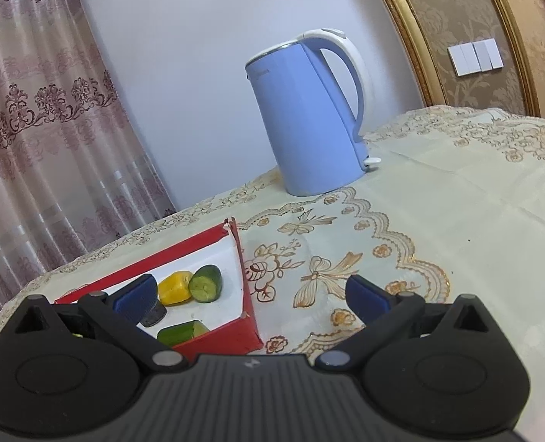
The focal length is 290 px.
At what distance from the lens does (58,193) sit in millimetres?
909

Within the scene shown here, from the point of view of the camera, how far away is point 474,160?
0.307 m

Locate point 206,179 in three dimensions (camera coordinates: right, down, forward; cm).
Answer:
(-31.1, -19.7, 131.5)

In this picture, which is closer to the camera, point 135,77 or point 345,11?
point 345,11

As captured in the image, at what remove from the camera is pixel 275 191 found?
521 mm

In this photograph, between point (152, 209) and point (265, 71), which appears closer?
point (265, 71)

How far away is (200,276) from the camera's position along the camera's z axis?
0.879 feet

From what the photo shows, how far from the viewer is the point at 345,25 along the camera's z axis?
774 millimetres

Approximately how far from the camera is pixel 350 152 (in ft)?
1.340

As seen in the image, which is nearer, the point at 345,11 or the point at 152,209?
the point at 345,11

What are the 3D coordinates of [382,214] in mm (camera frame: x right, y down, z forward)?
(120, -6, 296)

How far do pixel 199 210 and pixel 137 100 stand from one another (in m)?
0.964

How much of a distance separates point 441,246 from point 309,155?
0.818 feet

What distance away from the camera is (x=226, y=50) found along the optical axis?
3.252ft

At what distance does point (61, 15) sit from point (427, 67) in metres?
1.667

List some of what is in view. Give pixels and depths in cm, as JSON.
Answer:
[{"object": "cream tablecloth", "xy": [432, 209], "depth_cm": 26.3}, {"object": "blue kettle", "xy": [309, 125], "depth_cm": 39.5}, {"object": "gold-framed panel", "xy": [451, 29], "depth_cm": 56.5}, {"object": "white switch plate", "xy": [473, 58], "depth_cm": 57.8}, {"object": "pink patterned curtain", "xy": [30, 136], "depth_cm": 79.1}]

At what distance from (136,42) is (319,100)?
1.179m

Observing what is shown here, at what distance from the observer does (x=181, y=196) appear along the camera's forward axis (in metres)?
1.400
